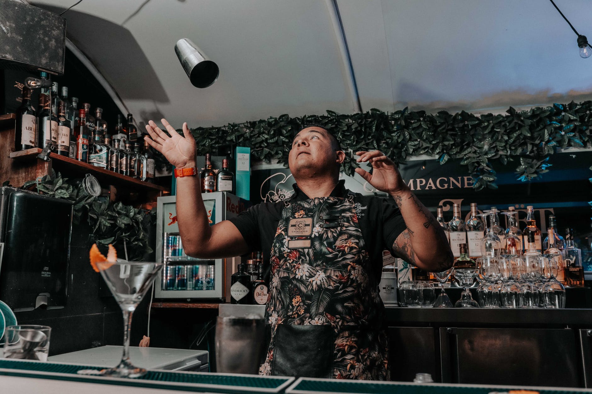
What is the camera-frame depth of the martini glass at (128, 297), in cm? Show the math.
Opposite edges: (131, 261), (126, 377)
True size across the line of sight: about 20.2 cm
Size in the image = sqrt((131 - 126)^2 + (377 - 261)^2) = 116 px
Focal length: about 460 px
Distance = focal length * true size / size in the image = 460 * 20.2 / 116 = 80.1 cm
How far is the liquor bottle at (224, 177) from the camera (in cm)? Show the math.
Opposite edges: (226, 158), (224, 191)
True size across the line of sight: about 26.1 cm
Size in the image = sqrt((226 - 224)^2 + (191 - 158)^2) = 33 px
Distance = focal length * true size / size in the image = 460 * 26.1 / 33 = 363.8 cm
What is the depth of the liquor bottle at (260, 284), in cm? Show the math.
Opposite edges: (260, 263), (260, 304)
True size across the line of sight: about 27.5 cm
Size in the image = 304 - 263 = 41 px
Distance = focal length * true size / size in the image = 460 * 27.5 / 41 = 308.5 cm
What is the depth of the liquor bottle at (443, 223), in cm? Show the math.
Opposite edges: (437, 206), (449, 246)
True size across the line of sight: about 27.1 cm
Size in the image = sqrt((449 - 437)^2 + (246 - 206)^2) = 42 px
Distance = focal length * true size / size in the image = 460 * 27.1 / 42 = 296.8 cm
